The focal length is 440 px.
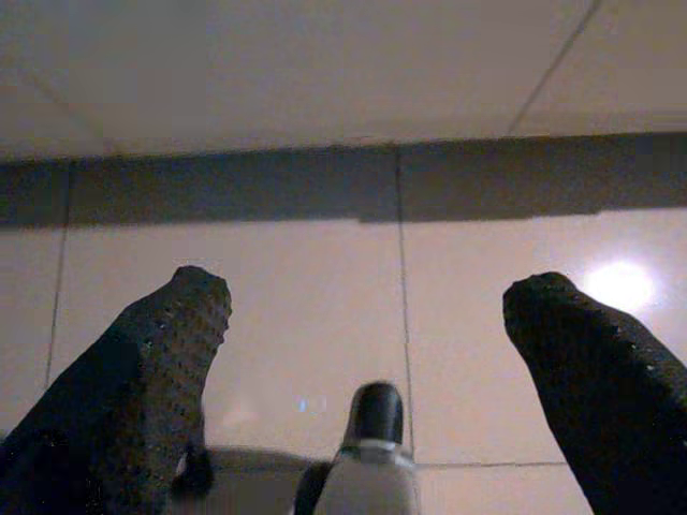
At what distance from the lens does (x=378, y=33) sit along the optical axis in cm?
42.1

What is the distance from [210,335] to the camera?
0.090 meters

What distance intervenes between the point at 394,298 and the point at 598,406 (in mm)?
605

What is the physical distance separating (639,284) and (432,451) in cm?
39.9

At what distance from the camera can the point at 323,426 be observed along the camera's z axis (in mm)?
638

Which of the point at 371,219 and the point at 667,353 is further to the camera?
the point at 371,219

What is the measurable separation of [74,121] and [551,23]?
0.571 m

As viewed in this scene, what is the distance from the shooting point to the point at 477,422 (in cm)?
62.8

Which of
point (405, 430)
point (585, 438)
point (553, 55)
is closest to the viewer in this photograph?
point (585, 438)

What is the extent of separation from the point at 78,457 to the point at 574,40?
1.716 feet

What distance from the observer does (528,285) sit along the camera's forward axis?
94mm

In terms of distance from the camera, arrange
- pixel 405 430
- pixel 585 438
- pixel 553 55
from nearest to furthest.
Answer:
pixel 585 438
pixel 553 55
pixel 405 430

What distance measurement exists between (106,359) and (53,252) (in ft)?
2.570

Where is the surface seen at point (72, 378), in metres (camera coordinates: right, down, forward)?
(-0.039, 0.019, 0.063)

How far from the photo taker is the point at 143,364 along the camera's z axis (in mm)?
66

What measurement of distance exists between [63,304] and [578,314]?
0.796 meters

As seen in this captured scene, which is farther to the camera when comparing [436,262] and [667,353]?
[436,262]

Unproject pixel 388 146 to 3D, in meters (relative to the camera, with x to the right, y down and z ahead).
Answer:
(0.077, -0.172, 0.721)

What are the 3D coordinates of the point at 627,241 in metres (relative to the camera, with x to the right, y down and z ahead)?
(0.442, -0.013, 0.670)

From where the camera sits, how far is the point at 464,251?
683mm

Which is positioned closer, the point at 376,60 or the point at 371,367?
the point at 376,60

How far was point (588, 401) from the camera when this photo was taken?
0.074 m

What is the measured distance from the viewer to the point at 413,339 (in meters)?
0.659
